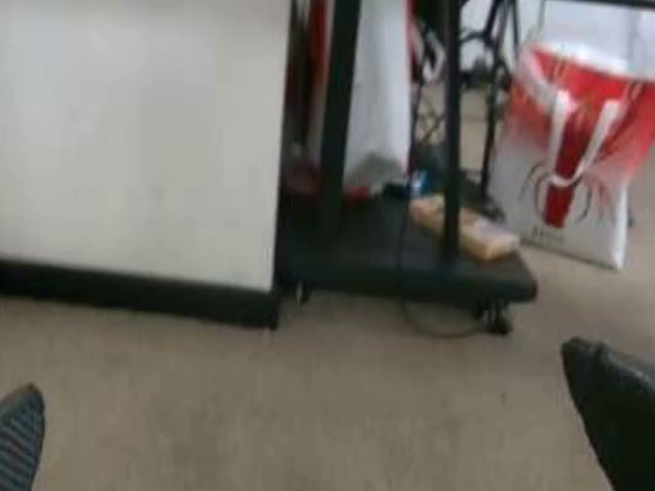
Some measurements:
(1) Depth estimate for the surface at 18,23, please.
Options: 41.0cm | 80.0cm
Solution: 80.0cm
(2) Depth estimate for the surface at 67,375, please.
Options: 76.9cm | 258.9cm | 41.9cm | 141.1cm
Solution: 76.9cm
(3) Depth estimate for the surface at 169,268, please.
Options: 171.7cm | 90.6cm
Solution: 90.6cm
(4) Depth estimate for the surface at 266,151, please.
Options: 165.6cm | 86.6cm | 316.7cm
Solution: 86.6cm
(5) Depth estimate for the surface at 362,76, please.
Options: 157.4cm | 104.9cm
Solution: 104.9cm
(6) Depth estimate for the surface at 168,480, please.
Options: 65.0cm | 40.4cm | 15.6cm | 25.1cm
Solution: 65.0cm
